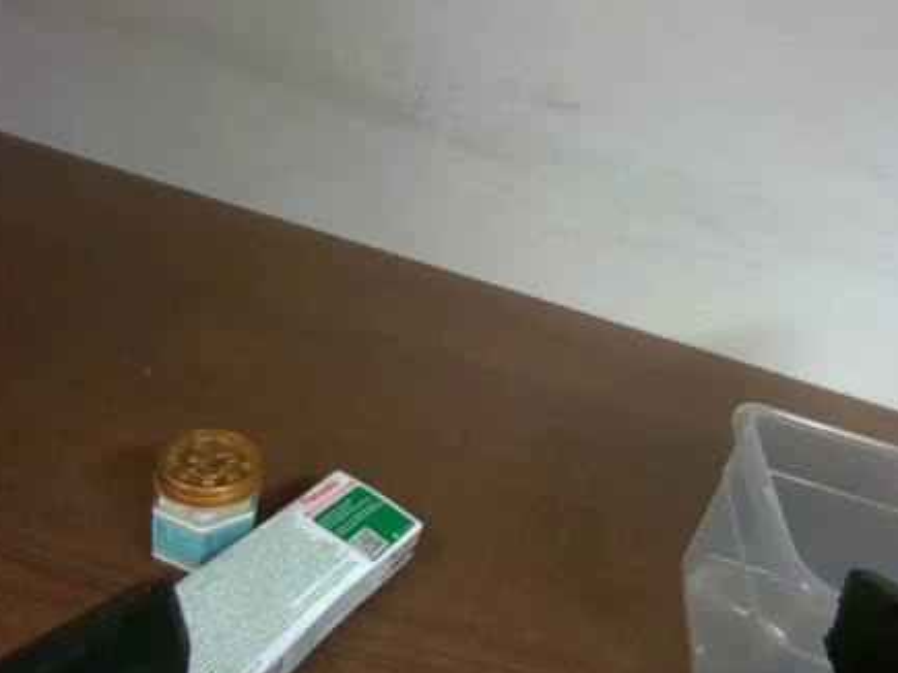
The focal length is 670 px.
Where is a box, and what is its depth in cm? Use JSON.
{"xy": [269, 597], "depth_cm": 24.8}
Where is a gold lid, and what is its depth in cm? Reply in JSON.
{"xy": [209, 465], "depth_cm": 26.6}
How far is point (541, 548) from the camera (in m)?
0.354
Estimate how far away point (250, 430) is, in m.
0.368
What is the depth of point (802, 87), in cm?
53.5
